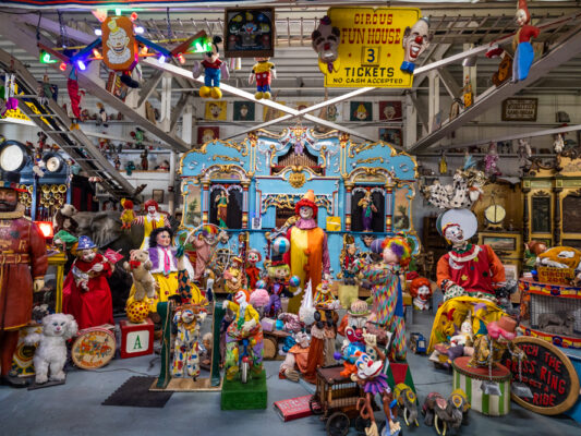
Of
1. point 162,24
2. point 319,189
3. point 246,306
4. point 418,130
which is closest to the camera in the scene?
point 246,306

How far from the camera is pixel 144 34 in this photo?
438 centimetres

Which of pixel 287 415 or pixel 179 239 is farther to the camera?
pixel 179 239

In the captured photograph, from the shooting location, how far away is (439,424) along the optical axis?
9.53 ft

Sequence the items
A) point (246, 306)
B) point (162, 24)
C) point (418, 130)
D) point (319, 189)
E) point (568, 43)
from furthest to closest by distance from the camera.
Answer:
point (418, 130)
point (319, 189)
point (162, 24)
point (568, 43)
point (246, 306)

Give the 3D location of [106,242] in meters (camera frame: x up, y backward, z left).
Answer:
(-0.49, -6.89, 3.66)

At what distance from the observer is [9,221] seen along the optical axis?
3.59 meters

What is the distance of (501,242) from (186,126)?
9445 millimetres

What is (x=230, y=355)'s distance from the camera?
335cm

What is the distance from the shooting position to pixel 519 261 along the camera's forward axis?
8.59 m

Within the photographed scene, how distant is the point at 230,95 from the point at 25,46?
717cm

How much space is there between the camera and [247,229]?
8.33m

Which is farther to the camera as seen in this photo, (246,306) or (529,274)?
(529,274)

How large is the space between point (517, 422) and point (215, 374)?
2797 mm

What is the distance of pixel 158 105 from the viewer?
1199cm

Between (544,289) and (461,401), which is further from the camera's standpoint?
(544,289)

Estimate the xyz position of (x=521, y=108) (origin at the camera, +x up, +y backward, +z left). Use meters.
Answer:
(3.43, -11.14, -7.24)

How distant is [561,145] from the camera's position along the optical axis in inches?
308

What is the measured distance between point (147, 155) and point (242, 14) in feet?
29.5

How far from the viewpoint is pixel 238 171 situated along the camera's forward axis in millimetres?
8296

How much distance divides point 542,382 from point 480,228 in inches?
273

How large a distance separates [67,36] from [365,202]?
20.6ft

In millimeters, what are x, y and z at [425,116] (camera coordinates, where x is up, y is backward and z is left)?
(3023, -10475, -4002)
